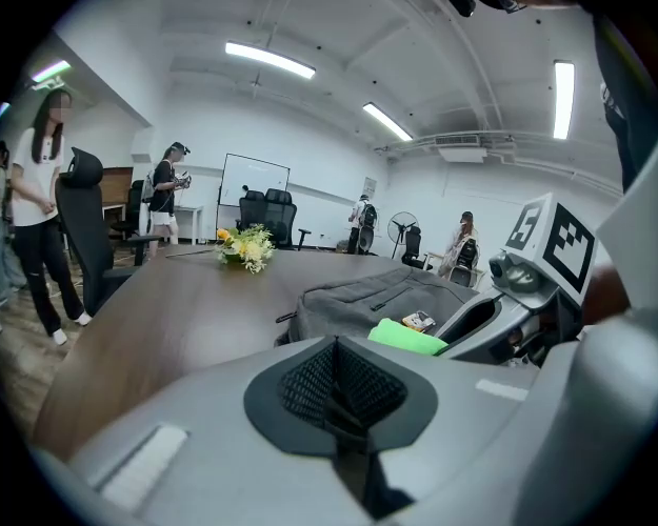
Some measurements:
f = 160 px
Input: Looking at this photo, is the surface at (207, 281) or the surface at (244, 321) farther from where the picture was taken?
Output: The surface at (207, 281)
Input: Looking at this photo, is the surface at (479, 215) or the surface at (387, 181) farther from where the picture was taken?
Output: The surface at (387, 181)
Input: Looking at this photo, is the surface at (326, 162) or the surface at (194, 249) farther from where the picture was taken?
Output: The surface at (326, 162)
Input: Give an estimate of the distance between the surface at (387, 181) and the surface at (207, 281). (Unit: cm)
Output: 504.4cm
